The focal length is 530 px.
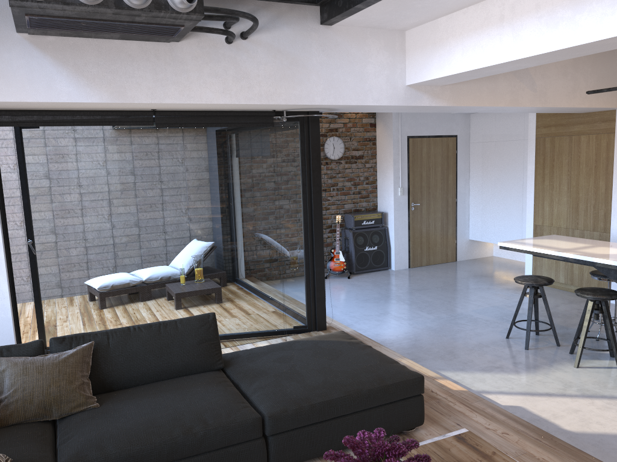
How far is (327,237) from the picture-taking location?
8.52 m

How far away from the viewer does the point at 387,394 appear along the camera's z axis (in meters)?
3.02

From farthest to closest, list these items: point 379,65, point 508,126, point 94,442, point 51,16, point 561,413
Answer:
point 508,126
point 379,65
point 561,413
point 51,16
point 94,442

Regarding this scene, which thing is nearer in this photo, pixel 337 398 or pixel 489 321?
pixel 337 398

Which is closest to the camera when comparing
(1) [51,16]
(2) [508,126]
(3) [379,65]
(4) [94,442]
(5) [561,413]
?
(4) [94,442]

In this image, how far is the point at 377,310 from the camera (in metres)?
6.39

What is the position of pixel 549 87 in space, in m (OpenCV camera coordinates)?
(2.40, -1.51, 5.32)

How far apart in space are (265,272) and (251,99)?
1666mm

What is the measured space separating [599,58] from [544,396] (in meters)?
3.68

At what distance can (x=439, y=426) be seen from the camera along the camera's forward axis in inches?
127

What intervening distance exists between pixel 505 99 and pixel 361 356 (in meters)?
3.10

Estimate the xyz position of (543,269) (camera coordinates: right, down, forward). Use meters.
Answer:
(3.16, 0.40, 7.19)

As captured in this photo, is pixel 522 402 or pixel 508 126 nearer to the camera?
pixel 522 402

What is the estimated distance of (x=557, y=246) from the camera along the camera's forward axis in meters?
5.14

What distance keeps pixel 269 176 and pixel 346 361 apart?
2.12m

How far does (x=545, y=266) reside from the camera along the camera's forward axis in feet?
23.4

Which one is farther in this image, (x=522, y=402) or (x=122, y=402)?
(x=522, y=402)

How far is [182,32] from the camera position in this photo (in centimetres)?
346

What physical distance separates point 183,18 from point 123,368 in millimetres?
2059

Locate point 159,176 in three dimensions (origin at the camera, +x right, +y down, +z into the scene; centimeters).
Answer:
(-131, -55, 470)

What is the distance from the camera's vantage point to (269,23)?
400 cm

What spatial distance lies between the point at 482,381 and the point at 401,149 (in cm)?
481

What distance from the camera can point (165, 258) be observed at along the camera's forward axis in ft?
15.8
